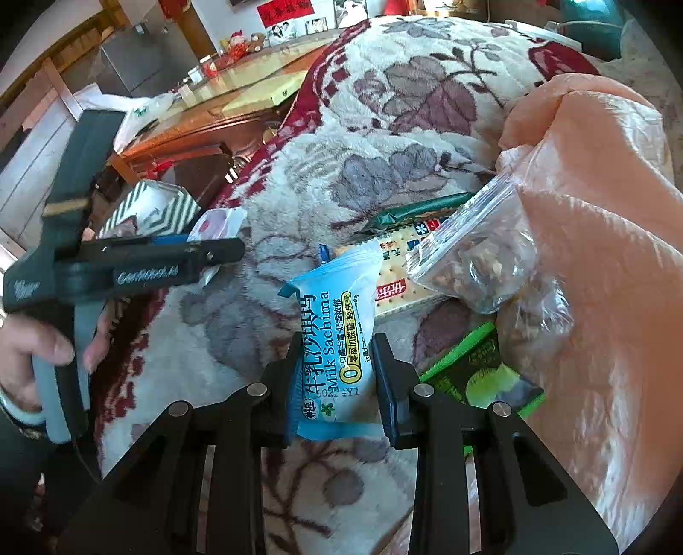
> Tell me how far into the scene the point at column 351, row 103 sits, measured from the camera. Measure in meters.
0.322 m.
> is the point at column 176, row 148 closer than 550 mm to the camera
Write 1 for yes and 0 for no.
0
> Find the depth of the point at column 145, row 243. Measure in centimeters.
17.0 cm.
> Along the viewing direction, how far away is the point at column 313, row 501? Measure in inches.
4.7 in.
